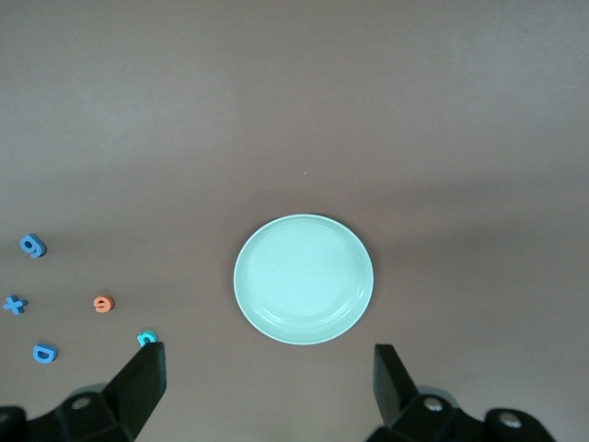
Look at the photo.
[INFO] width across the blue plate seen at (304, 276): 19.7 centimetres
